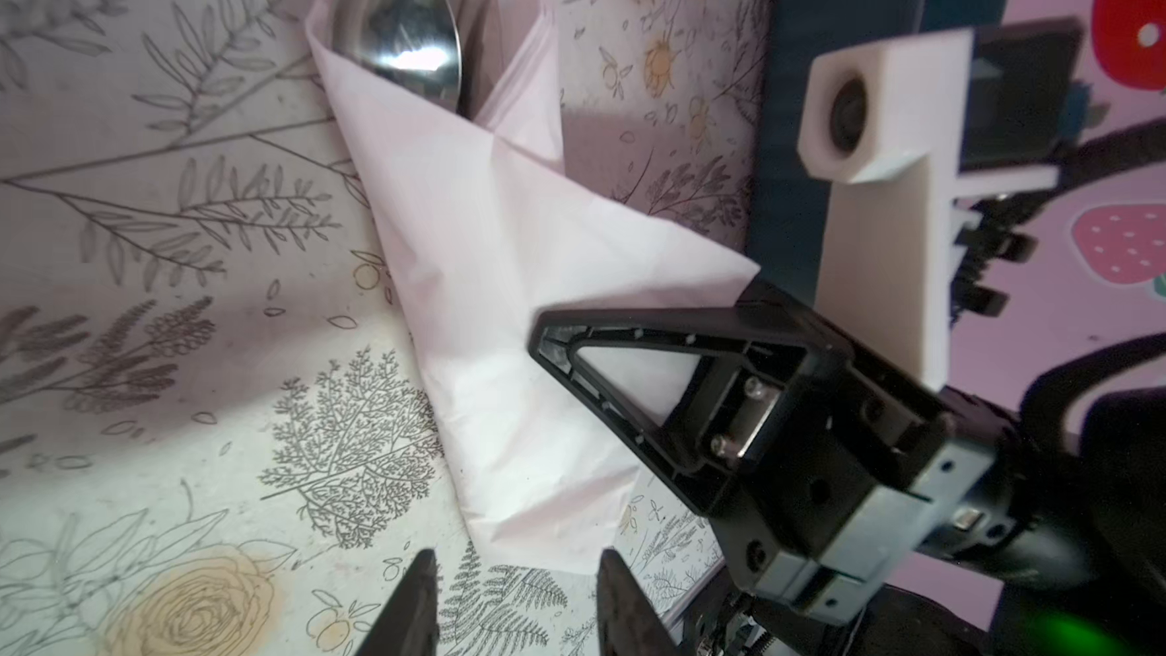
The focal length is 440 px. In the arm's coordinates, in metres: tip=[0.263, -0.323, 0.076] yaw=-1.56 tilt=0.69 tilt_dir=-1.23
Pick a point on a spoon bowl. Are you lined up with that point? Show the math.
Spoon bowl: pixel (391, 26)
Spot straight below the gripper: (386, 442)
Error right in the picture ≈ 0.006 m
Error up in the picture ≈ 0.113 m
Picture right, in the arm's axes = (cos(yaw), sin(yaw)) = (cos(-1.56), sin(-1.56)) = (0.011, -1.000)
Picture up, in the arm's axes = (-sin(yaw), cos(yaw)) = (1.000, 0.011)
Move = error right · picture right + error up · picture up = 0.006 · (0.011, -1.000) + 0.113 · (1.000, 0.011) = (0.113, -0.005) m
Target = tip + move = (0.263, -0.323) + (0.113, -0.005) = (0.376, -0.328) m
Distance to move = √(0.113² + (-0.005)²) = 0.113 m
Lined up (within 0.02 m)? 0.113 ≥ 0.02, so no
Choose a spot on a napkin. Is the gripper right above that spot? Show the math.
Napkin: pixel (502, 243)
Spot straight below the gripper: (386, 442)
Error right in the picture ≈ 0.031 m
Error up in the picture ≈ 0.061 m
Picture right, in the arm's axes = (cos(yaw), sin(yaw)) = (cos(-1.56), sin(-1.56)) = (0.011, -1.000)
Picture up, in the arm's axes = (-sin(yaw), cos(yaw)) = (1.000, 0.011)
Move = error right · picture right + error up · picture up = 0.031 · (0.011, -1.000) + 0.061 · (1.000, 0.011) = (0.061, -0.030) m
Target = tip + move = (0.263, -0.323) + (0.061, -0.030) = (0.324, -0.353) m
Distance to move = √(0.061² + (-0.030)²) = 0.068 m
Lined up (within 0.02 m)? 0.068 ≥ 0.02, so no
